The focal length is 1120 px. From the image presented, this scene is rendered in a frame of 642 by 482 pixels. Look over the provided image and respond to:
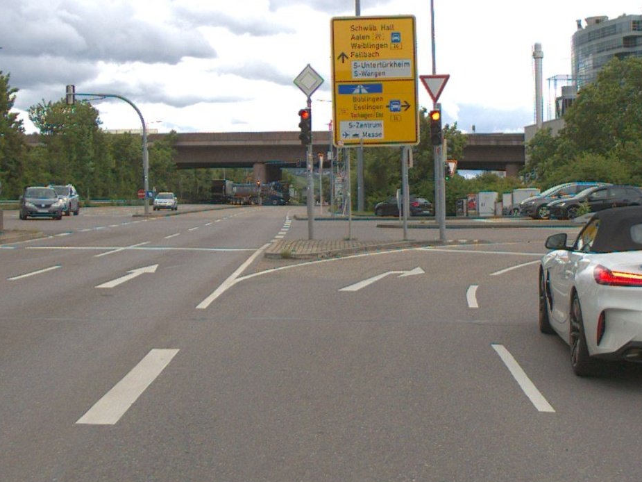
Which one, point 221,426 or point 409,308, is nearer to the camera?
point 221,426

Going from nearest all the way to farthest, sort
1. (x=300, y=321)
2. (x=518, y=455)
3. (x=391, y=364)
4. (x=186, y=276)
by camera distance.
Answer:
(x=518, y=455)
(x=391, y=364)
(x=300, y=321)
(x=186, y=276)

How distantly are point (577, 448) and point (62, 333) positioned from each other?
602 centimetres

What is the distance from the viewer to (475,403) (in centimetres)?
782

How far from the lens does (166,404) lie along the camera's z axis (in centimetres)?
763

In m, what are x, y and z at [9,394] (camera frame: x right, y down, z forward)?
(-2.22, 1.03, 8.02)

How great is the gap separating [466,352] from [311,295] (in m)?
5.18

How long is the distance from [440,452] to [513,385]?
2.17 metres

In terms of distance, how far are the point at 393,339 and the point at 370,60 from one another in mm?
19072

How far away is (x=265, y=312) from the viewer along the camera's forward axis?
12731mm

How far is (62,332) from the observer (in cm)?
1101

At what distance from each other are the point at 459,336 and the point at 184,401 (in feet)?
13.2

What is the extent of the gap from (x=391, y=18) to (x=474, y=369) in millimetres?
21037

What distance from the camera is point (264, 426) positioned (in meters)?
7.05

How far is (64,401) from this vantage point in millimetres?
7635

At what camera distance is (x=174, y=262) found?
21.6 metres

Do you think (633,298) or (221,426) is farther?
(633,298)

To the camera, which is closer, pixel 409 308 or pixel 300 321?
pixel 300 321

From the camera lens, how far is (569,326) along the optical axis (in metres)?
9.92

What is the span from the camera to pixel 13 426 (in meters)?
6.93

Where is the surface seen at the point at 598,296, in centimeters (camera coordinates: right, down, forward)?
(209, 39, 847)

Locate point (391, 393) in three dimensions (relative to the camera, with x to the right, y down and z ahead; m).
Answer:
(0.51, 1.05, 8.21)

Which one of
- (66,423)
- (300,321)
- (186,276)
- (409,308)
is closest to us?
(66,423)
